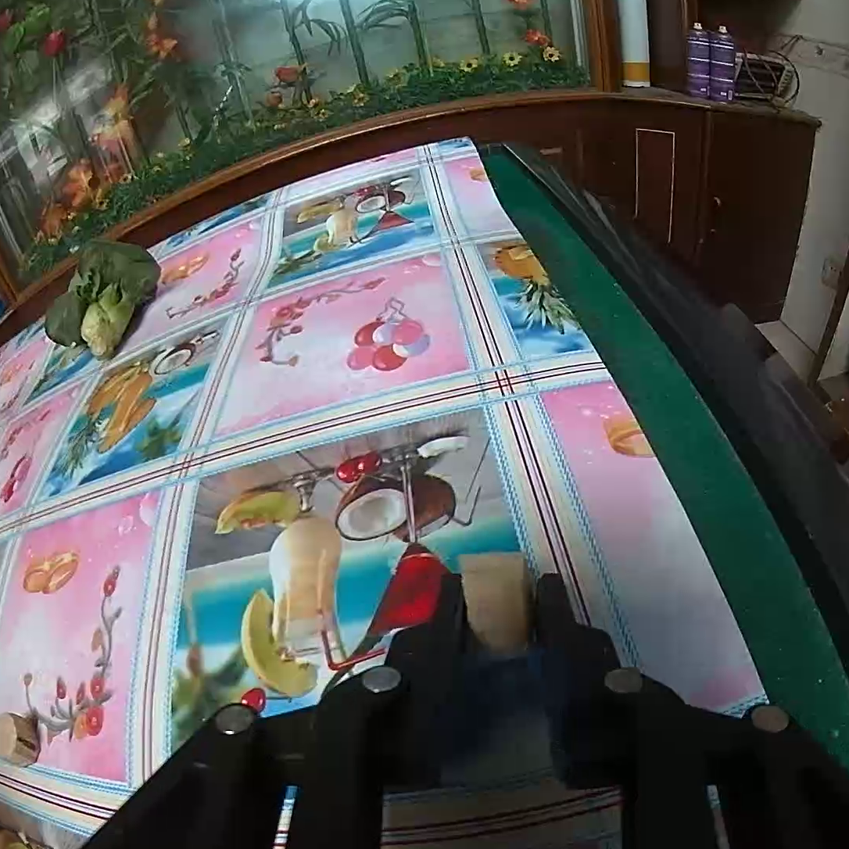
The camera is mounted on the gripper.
For a two-finger grasp, how wide is the beige chunk at (496, 580)? Use a full sentence.
Answer:
The real width of the beige chunk at (496, 580) is roughly 1.6 centimetres.
Depth of the purple bottle at (721, 86) from the viewer? Use a full sentence.
Answer:
The scene depth at the purple bottle at (721, 86) is 80.6 centimetres.
what is distance of the beige chunk at (496, 580) to the camera
Use a full sentence.
Answer:
From the viewpoint of this photo, the beige chunk at (496, 580) is 11.6 centimetres away.
